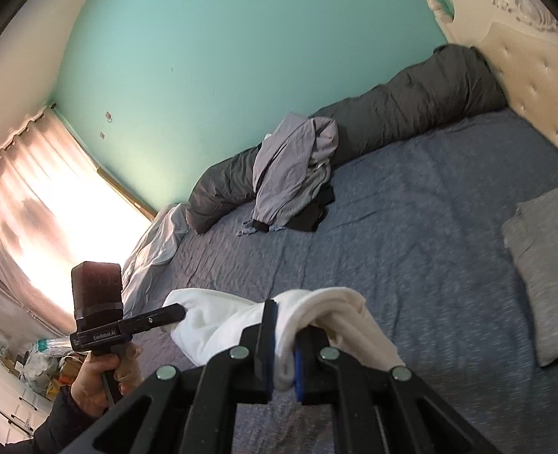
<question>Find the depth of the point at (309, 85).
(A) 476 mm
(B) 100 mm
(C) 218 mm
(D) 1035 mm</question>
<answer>(D) 1035 mm</answer>
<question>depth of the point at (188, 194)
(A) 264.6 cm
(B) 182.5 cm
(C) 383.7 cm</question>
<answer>(B) 182.5 cm</answer>
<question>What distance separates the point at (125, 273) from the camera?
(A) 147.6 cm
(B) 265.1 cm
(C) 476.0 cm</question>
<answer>(A) 147.6 cm</answer>
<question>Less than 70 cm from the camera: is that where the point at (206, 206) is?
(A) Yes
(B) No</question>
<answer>(B) No</answer>
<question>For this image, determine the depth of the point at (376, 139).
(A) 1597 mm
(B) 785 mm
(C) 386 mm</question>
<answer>(B) 785 mm</answer>
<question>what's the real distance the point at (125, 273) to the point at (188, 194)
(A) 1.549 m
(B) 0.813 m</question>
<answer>(B) 0.813 m</answer>
